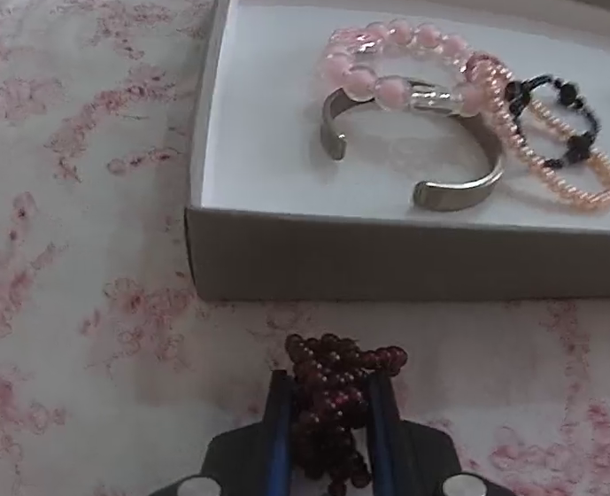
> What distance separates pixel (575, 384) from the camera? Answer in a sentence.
That's 140 millimetres.
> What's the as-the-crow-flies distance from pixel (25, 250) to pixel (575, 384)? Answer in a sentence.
I get 169 millimetres.
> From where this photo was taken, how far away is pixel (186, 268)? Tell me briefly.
Around 154 millimetres.
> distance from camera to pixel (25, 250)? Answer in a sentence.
It's 152 millimetres away.
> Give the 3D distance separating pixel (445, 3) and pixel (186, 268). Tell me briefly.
Roughly 221 millimetres in a straight line.
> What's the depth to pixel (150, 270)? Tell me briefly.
About 152 millimetres from the camera.
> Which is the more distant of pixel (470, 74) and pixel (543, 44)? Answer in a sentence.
Pixel (543, 44) is deeper.
